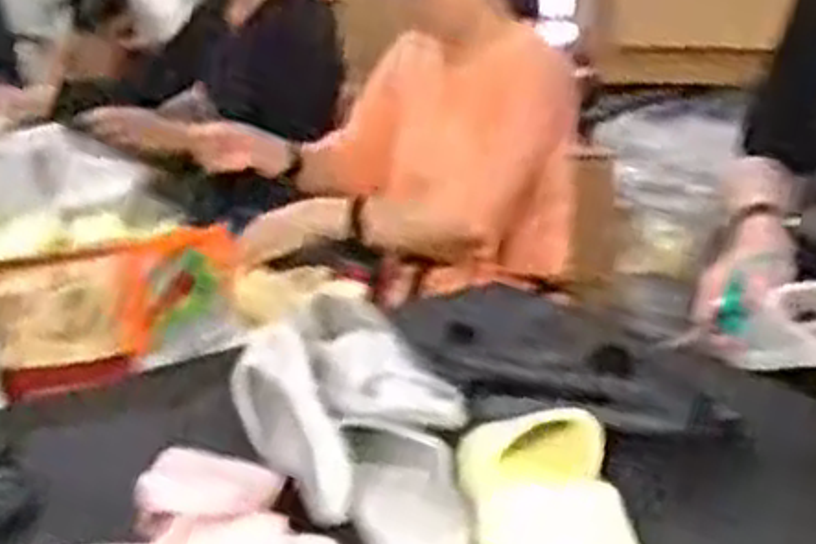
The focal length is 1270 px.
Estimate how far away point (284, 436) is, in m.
1.059
